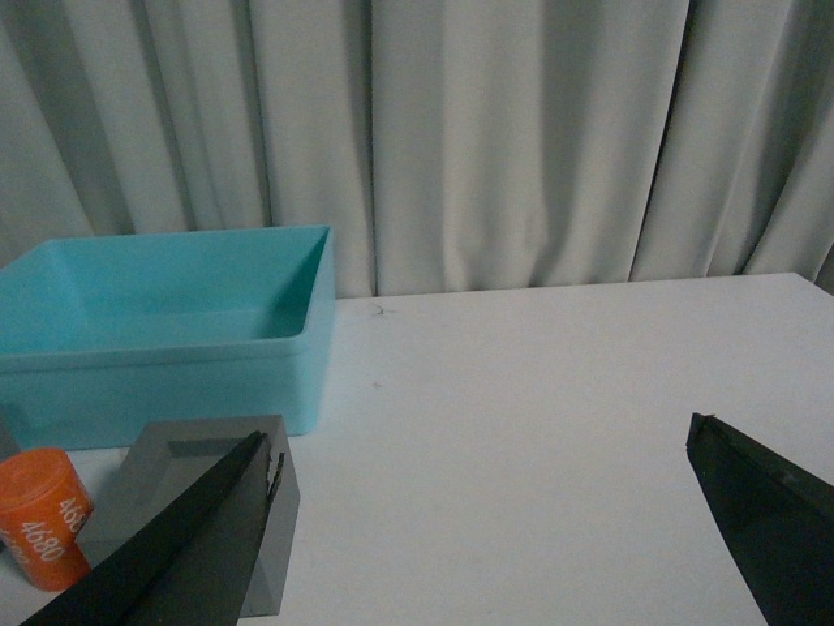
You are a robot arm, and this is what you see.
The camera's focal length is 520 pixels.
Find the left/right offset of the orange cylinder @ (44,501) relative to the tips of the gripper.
8.7 inches to the left

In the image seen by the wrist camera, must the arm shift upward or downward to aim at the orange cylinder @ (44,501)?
down

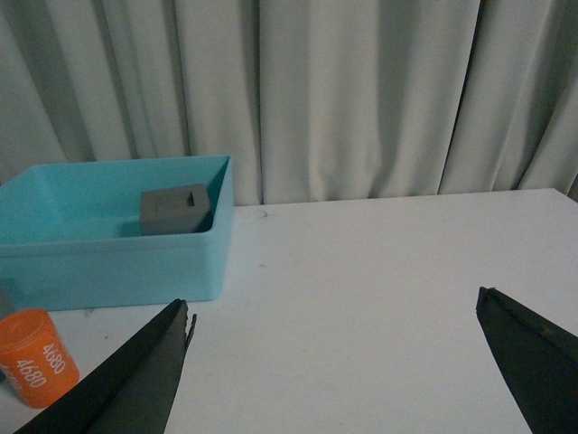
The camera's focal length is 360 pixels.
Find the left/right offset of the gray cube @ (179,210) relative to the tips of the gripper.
5.9 inches to the left

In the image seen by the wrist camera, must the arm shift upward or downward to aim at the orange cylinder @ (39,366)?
down

